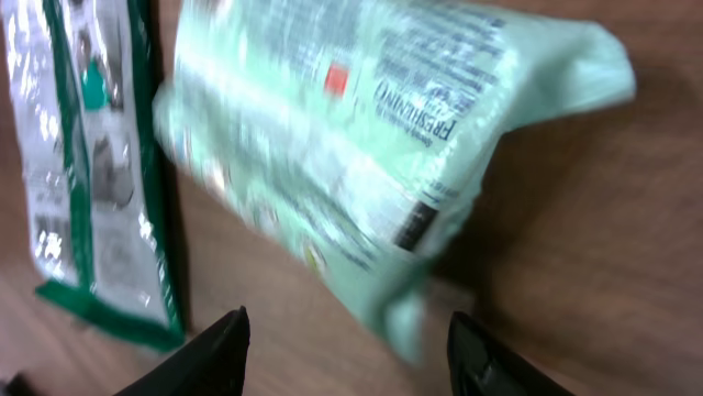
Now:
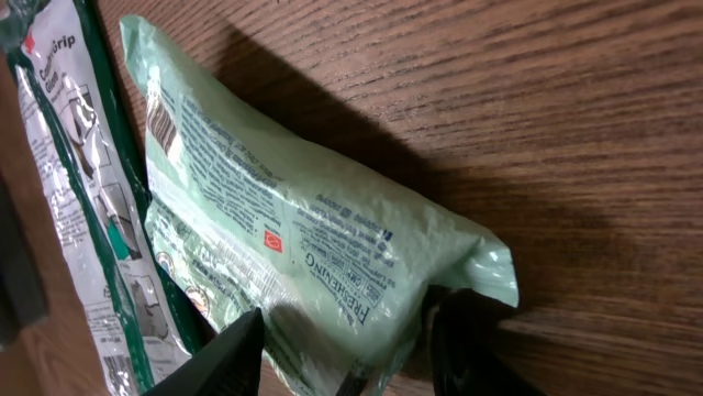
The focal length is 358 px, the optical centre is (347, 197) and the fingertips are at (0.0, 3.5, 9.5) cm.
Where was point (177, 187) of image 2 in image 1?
[217, 47]
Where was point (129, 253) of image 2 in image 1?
[106, 103]
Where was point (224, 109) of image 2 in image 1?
out of view
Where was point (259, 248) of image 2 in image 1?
[313, 99]
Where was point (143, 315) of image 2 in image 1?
[101, 178]
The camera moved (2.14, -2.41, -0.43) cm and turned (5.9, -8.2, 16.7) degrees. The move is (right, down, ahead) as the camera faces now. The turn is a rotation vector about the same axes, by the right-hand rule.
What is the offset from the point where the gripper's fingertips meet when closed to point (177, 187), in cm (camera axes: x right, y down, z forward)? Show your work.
In image 1: (217, 47)
Lens distortion: small
Without the rotation = (217, 47) rotated by (-5.9, 8.2, -16.7) degrees = (246, 127)
Shift in x = 246 - 177 = 69 px
Pixels from centre = 246 - 347 = -101 px
Depth = (focal length * move right - pixels from centre * move ahead) / shift = (358 * 2.14 - (-101) * (-0.43)) / 69 = (766.12 - 43.43) / 69 = 722.69 / 69 = 10.5 cm
Right of the camera = (x - centre x) * depth / focal length = (177 - 347) * 10.5 / 358 = -5.0 cm
Down from the camera = (y - centre y) * depth / focal length = (187 - 197) * 10.5 / 358 = -0.3 cm
From the fingertips = (right, down, depth) - fingertips = (-5.0, -0.3, 10.5) - (0.0, 3.5, 9.5) = (-5.0, -3.8, 1.0) cm
Between the fingers? no
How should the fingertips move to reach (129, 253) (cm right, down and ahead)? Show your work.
In image 1: (106, 103)
Lens distortion: small
Without the rotation = (106, 103) rotated by (-5.9, 8.2, -16.7) degrees = (166, 206)
Shift in y = 206 - 253 = -47 px
Pixels from centre = 206 - 197 = 9 px
Depth = (focal length * move down - pixels from centre * move ahead) / shift = (358 * (-2.41) - 9 * (-0.43)) / (-47) = (-862.78 - (-3.87)) / (-47) = -858.91 / (-47) = 18.3 cm
Right of the camera ≈ -11.3 cm
Down from the camera ≈ 2.9 cm
From the fingertips = (right, down, depth) - fingertips = (-11.3, 2.9, 18.3) - (0.0, 3.5, 9.5) = (-11.3, -0.6, 8.8) cm
Between the fingers? no
